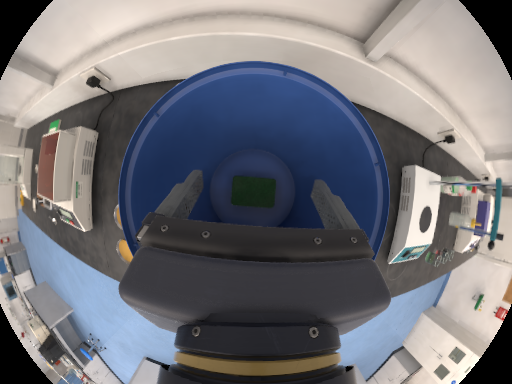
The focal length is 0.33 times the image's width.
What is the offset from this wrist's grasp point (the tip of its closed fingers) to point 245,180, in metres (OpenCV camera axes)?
(-0.025, -0.016, 0.195)

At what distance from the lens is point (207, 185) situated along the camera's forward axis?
0.369m

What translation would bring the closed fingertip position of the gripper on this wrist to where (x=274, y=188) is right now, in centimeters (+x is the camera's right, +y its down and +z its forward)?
(3.7, 0.1, 19.8)

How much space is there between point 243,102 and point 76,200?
55.4cm

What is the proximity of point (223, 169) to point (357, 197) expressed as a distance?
293 mm

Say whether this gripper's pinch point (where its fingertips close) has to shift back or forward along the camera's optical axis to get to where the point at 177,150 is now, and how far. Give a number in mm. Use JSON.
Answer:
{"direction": "forward", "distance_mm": 41}

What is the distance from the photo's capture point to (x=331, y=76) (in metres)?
0.305

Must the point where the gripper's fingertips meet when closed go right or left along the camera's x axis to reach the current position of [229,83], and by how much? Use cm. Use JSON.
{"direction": "left", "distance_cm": 3.0}

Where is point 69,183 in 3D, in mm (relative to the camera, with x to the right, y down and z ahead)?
(-545, -25, 272)

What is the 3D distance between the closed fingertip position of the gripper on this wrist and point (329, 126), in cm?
11.3

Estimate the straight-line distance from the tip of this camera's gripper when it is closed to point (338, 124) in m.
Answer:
0.114

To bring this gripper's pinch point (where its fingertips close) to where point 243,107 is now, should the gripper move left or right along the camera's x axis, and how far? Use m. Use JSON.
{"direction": "left", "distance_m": 0.019}

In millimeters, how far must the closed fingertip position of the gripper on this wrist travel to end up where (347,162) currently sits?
120

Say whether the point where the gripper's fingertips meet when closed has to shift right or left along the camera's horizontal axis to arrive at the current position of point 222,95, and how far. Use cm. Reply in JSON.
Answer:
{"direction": "left", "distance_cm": 4.1}

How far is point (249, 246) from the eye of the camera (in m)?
0.067

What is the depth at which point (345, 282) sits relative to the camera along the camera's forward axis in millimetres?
51

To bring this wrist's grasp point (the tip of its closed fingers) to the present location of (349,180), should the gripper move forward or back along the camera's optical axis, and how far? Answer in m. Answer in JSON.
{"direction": "forward", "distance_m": 0.033}

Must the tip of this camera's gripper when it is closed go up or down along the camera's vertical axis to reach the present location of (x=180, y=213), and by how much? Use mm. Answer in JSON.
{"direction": "down", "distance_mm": 24}

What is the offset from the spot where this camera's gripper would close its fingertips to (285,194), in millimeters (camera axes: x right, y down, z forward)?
(67, 14, 232)

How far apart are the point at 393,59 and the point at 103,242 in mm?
1016
